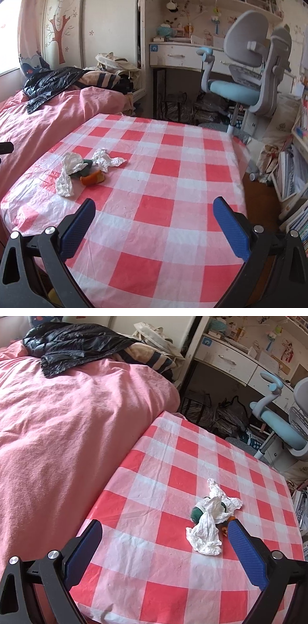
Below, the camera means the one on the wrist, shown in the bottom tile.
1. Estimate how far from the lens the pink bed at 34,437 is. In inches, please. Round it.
8in
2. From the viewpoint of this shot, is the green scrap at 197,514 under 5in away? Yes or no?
No
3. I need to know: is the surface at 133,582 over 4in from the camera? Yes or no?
Yes
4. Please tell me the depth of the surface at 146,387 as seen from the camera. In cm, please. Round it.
45cm
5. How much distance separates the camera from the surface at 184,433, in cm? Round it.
42cm
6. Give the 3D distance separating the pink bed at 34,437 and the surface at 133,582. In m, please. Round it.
0.25m
